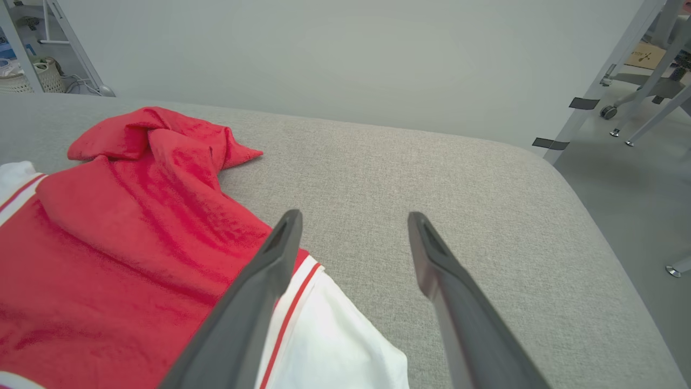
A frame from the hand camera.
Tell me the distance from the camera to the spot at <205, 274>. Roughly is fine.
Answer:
20cm
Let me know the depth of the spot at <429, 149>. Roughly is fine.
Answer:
38cm
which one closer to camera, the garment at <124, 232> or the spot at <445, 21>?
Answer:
The garment at <124, 232>
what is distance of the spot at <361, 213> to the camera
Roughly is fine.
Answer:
28cm
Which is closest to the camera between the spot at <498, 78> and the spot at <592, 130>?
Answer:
The spot at <498, 78>
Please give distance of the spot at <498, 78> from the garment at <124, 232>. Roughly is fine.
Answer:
59cm
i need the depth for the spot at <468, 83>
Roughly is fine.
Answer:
50cm
